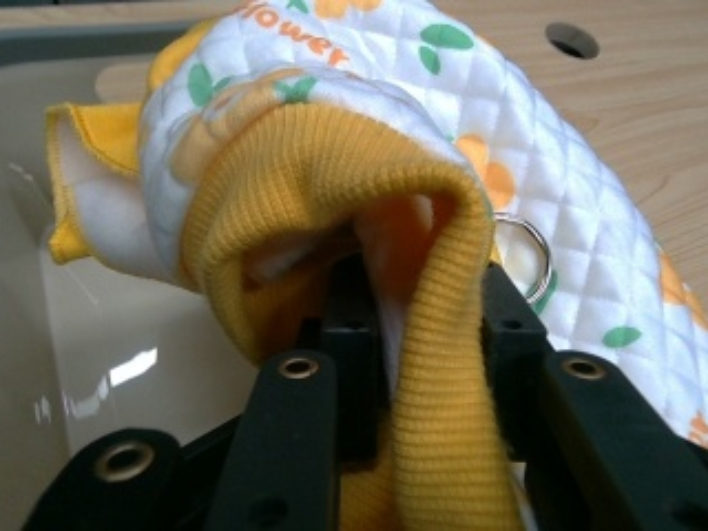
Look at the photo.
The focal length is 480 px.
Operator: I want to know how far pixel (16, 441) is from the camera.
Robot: 15.2 cm
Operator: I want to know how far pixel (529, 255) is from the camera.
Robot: 11.0 cm
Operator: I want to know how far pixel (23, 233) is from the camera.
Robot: 20.6 cm
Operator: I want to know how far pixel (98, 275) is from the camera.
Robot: 21.7 cm
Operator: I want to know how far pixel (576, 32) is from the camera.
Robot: 41.3 cm
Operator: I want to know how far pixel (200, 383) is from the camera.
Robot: 20.3 cm
